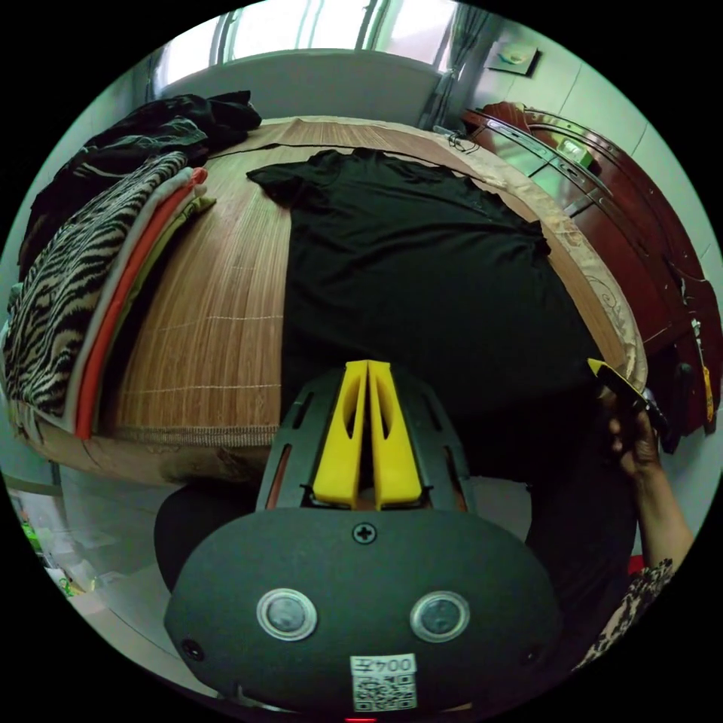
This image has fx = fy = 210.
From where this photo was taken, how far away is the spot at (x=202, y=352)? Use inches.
6

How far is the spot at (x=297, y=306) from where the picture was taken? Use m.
0.20

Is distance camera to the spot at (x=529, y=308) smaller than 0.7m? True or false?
True

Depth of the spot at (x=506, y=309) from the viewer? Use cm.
25

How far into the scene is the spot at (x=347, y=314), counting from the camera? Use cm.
21

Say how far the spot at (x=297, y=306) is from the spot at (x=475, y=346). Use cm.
20

